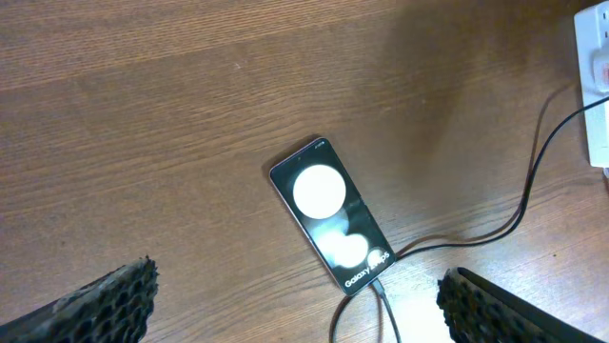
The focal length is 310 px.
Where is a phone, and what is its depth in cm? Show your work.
Position in the image: (309, 176)
Edge pixels: (295, 153), (374, 277)
Size in pixels = sqrt((374 - 295)**2 + (277 - 153)**2) = 147 px
Real size ~ 16.2 cm
Distance = focal length * real size / size in pixels = 310 * 16.2 / 147 = 34.2 cm
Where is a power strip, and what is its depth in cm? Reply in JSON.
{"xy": [593, 17], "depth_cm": 37.6}
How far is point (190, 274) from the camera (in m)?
0.302
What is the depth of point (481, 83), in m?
0.366
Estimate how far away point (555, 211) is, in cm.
41.0
